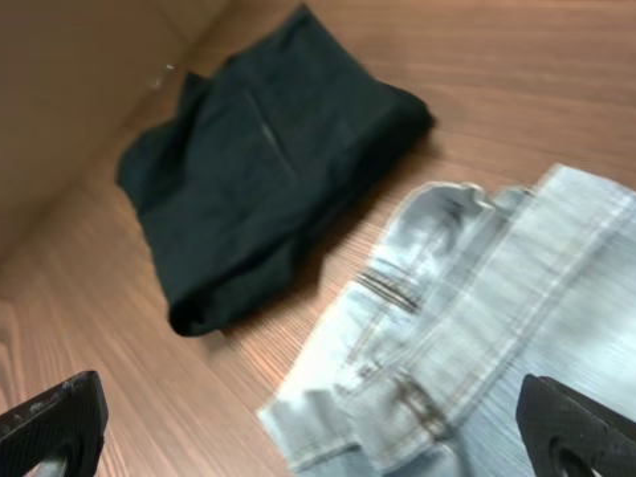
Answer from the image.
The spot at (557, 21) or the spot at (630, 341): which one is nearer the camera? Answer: The spot at (630, 341).
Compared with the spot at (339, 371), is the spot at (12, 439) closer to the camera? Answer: Yes.
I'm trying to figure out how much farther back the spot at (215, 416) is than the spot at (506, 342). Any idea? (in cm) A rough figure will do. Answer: 12 centimetres.
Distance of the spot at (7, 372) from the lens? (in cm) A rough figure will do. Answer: 47 centimetres.
